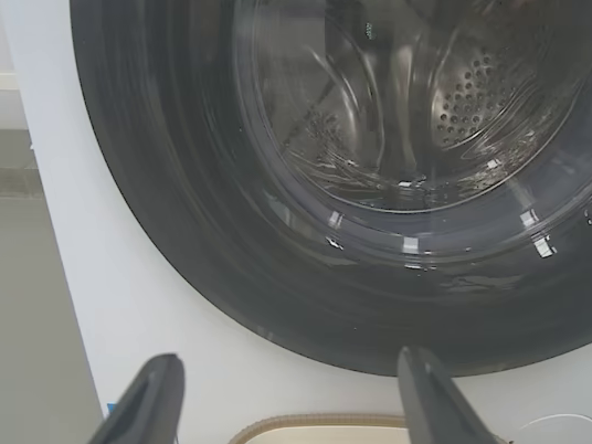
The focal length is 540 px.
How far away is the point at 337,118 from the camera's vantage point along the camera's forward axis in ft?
1.47

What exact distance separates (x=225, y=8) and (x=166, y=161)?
0.356 ft

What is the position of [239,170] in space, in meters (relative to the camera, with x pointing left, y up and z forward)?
(0.042, 0.037, 0.409)

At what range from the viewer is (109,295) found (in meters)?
0.46

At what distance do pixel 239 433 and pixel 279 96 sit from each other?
11.82 inches

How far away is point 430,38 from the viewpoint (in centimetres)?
42.2

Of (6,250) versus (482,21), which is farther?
(6,250)

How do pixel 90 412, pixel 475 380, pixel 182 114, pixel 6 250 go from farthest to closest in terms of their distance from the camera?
pixel 6 250, pixel 90 412, pixel 475 380, pixel 182 114

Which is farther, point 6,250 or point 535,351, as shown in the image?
point 6,250

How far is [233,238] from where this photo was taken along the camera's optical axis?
414 millimetres

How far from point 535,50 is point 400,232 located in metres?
0.17

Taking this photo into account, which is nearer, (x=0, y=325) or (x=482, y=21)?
(x=482, y=21)

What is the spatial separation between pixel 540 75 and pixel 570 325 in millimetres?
198

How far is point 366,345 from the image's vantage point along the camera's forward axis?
0.45 m

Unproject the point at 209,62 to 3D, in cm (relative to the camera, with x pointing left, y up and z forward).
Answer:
(5.8, 10.6, 37.8)

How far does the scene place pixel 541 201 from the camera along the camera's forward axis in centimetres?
44.4

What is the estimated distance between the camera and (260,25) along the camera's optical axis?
388mm

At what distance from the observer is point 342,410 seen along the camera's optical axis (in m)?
0.53

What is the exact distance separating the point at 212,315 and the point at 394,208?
183 mm

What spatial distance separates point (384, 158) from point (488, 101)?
0.306 feet

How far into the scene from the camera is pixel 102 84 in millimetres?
358

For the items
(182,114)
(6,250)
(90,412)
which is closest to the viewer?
(182,114)

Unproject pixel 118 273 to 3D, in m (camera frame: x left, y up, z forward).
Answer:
(0.147, -0.044, 0.453)
